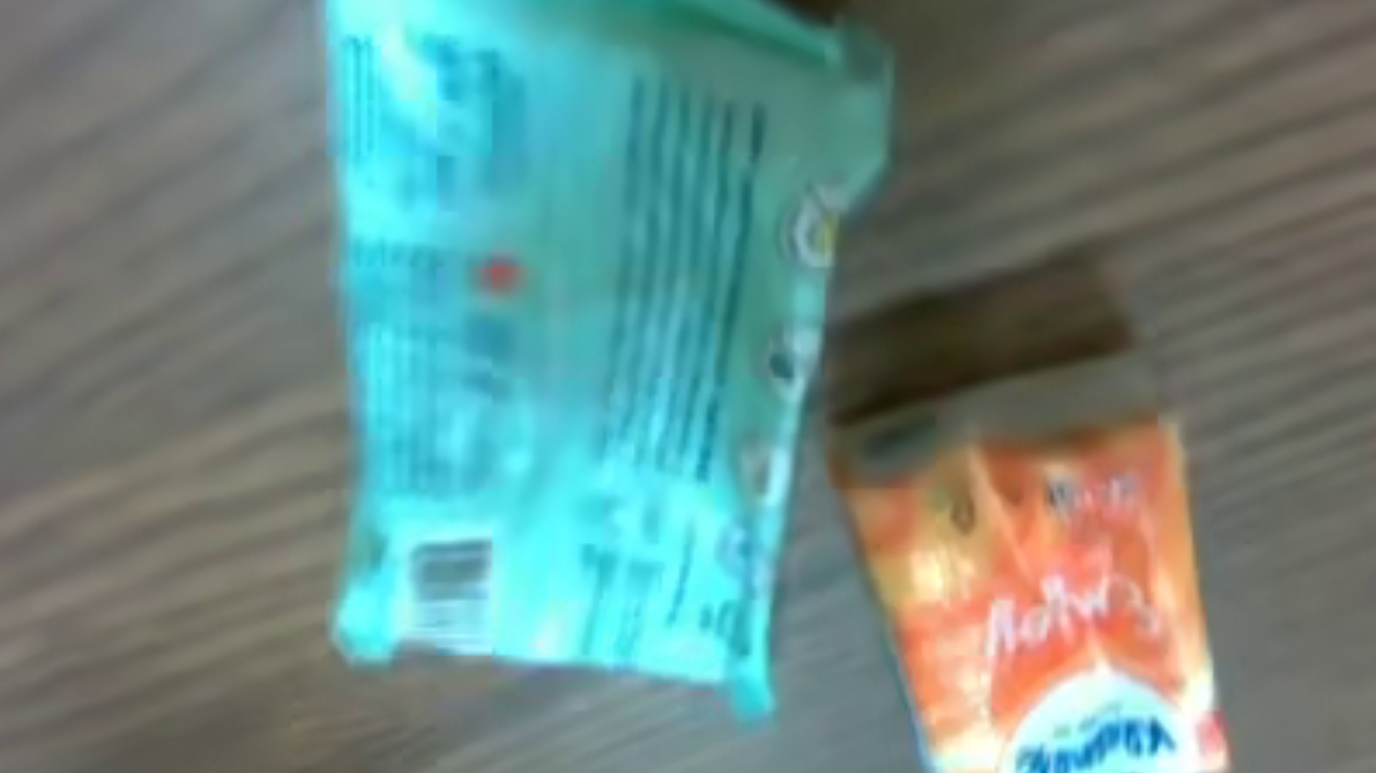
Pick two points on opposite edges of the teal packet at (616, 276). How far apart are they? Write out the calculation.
True size ~ 6.6 cm
Edges: (343, 240), (827, 304)
Size in pixels = sqrt((827 - 343)**2 + (304 - 240)**2) = 488 px
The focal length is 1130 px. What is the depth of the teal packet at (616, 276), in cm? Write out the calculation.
Depth = focal length * true size / size in pixels = 1130 * 6.6 / 488 = 15.3 cm
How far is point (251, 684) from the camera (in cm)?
21.5
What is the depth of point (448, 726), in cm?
22.0
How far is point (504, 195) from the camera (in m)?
0.15
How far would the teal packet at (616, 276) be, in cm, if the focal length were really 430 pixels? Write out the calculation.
Depth = focal length * true size / size in pixels = 430 * 6.6 / 488 = 5.8 cm
